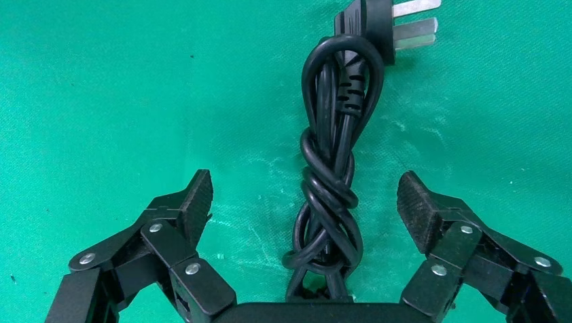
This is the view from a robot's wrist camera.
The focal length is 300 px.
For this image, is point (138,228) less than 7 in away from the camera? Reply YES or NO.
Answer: YES.
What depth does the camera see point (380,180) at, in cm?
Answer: Looks like 17.1 cm.
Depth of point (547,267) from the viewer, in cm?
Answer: It's 9.0 cm away.
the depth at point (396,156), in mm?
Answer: Estimated at 168 mm.
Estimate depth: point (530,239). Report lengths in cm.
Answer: Its depth is about 16.0 cm.
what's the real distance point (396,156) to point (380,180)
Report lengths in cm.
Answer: The distance is about 1.6 cm.
